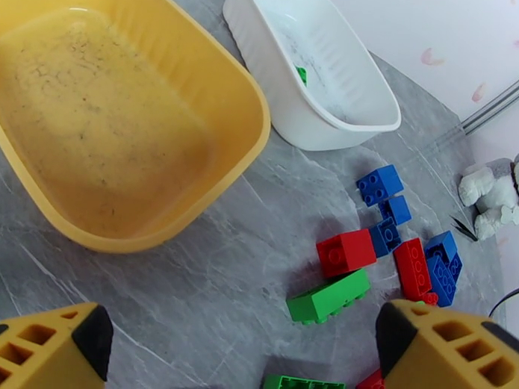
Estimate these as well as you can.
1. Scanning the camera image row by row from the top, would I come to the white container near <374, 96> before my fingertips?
Yes.
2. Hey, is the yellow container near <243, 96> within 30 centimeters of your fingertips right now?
Yes.
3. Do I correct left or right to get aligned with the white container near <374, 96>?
Right.
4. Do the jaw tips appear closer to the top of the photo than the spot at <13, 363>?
Yes.
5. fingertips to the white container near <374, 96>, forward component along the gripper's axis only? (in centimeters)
~29.1 centimeters.
